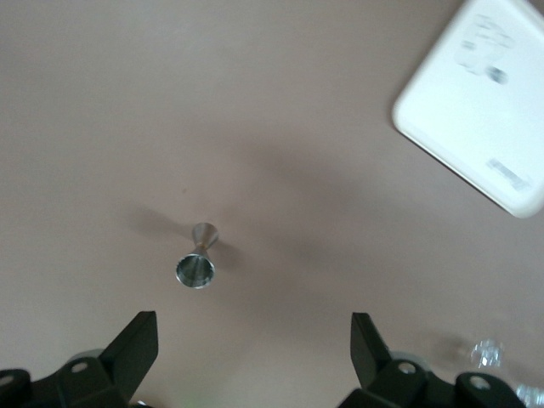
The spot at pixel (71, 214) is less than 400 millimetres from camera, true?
No.
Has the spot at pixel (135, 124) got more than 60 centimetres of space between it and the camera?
No.
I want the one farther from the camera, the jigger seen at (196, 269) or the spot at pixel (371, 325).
The jigger seen at (196, 269).
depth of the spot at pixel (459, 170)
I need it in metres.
0.514 metres.
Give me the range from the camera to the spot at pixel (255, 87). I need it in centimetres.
44.8 centimetres.
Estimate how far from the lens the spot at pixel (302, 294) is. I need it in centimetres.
56.7 centimetres.
